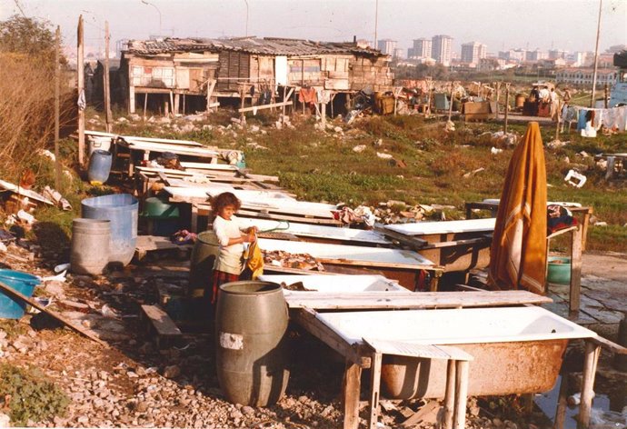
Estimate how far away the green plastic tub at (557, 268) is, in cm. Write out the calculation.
Edges: (559, 256), (559, 284)
Actual span ≈ 34.1 cm
Span in the image = 284 - 256 = 28 px
Focal length ≈ 770 px
Distance = focal length * actual span / span in the image = 770 * 34.1 / 28 = 937.8 cm
